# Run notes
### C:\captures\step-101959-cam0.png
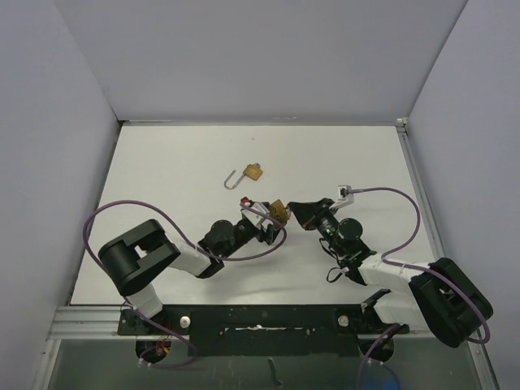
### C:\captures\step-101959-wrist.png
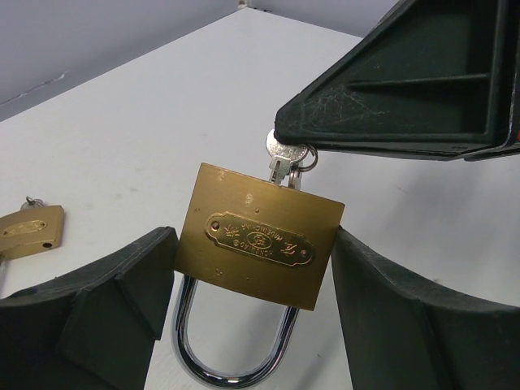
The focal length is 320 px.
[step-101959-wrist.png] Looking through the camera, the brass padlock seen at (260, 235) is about 0.13 meters away.
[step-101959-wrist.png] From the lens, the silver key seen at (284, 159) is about 0.14 meters away.
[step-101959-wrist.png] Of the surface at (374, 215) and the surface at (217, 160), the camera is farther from the surface at (217, 160).
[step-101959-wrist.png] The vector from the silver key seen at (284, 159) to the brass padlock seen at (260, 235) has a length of 0.04 meters.
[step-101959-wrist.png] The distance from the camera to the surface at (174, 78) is 0.49 meters.
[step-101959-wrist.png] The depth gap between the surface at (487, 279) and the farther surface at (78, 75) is 0.26 meters.
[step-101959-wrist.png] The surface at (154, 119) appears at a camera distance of 0.43 meters.
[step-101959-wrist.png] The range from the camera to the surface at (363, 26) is 0.61 meters.
